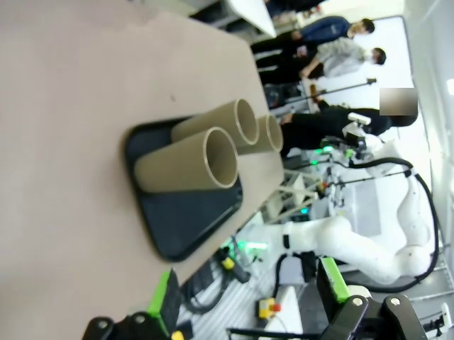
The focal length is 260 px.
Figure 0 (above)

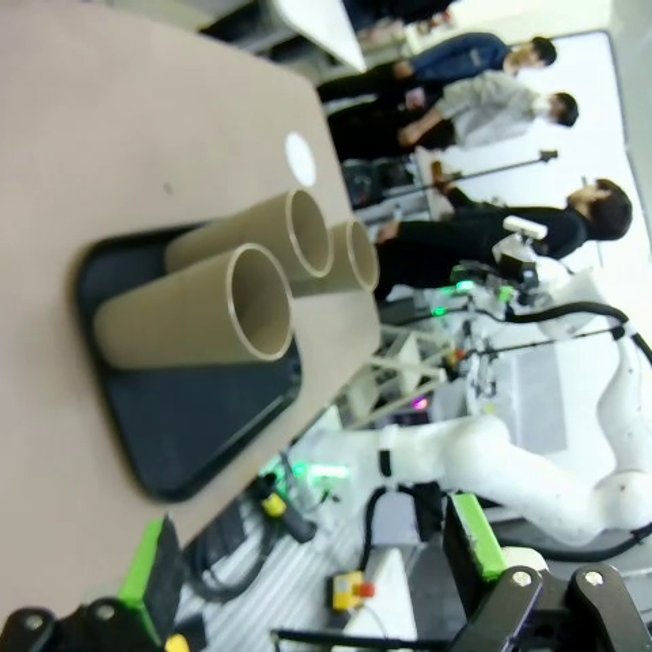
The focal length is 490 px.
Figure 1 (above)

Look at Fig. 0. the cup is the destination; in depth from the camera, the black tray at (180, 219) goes closer
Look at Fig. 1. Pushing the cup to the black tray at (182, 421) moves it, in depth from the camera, farther
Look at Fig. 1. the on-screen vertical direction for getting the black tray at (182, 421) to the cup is up
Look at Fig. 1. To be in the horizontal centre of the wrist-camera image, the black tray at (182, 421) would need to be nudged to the right.
